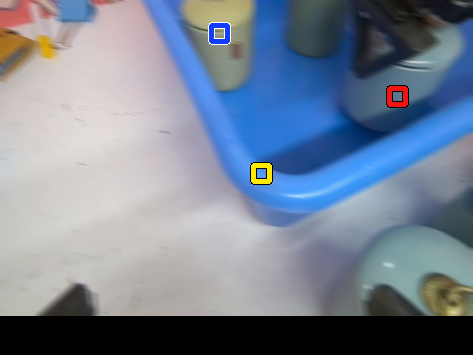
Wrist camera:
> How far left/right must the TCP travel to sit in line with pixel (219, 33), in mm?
Left: 9 millimeters.
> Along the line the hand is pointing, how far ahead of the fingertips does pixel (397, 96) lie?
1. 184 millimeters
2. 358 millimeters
1
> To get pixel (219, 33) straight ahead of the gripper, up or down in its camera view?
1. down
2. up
2
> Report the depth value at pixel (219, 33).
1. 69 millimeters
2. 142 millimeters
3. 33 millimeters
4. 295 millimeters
4
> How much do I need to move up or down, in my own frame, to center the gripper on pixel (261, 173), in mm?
Up: 4 millimeters.
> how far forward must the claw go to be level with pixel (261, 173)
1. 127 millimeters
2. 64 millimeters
2
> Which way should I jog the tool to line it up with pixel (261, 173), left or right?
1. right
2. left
1
